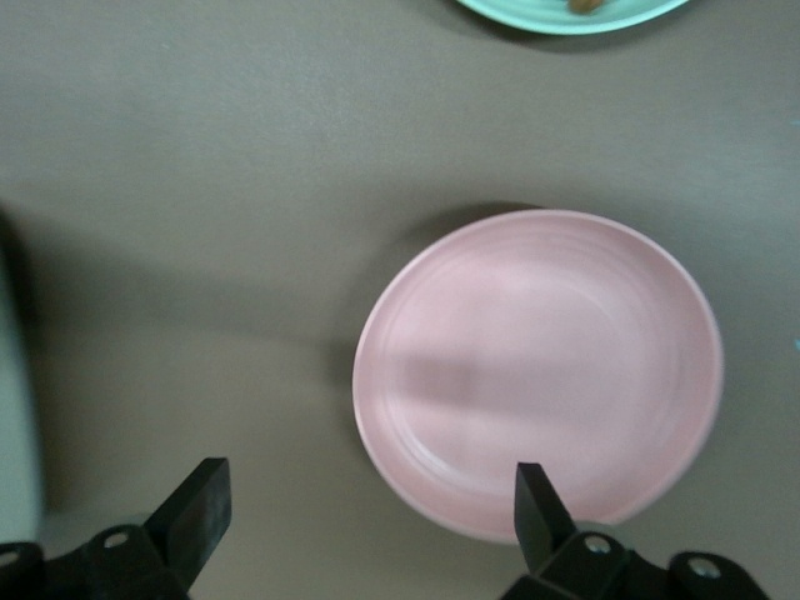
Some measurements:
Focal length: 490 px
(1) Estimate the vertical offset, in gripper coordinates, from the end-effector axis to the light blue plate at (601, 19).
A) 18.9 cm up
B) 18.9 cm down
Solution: A)
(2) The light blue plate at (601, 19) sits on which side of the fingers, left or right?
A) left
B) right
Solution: B)
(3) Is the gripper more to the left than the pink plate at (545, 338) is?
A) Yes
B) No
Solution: A)
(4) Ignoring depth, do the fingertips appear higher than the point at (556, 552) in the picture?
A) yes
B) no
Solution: A)
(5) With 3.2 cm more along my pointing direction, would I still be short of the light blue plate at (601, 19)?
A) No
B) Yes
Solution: B)
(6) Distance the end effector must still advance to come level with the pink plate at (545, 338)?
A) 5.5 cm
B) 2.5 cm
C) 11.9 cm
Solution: C)
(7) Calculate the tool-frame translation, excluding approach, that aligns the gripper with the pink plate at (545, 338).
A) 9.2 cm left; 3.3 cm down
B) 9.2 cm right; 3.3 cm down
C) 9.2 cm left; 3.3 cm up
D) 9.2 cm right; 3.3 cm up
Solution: D)
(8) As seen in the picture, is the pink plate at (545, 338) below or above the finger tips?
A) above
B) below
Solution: A)
